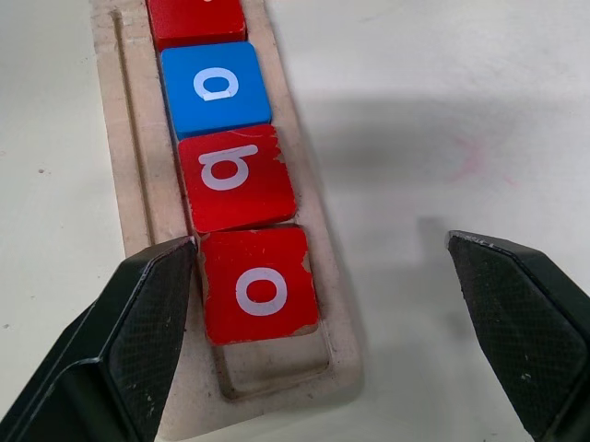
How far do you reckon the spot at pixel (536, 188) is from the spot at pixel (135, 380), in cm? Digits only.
16.3

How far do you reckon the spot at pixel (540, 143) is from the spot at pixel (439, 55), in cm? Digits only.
5.9

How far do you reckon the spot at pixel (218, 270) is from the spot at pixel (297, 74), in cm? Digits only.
8.9

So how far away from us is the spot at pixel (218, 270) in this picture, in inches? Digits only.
4.1

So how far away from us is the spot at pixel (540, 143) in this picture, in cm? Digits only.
15.7

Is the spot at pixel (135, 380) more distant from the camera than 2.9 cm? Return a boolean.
True

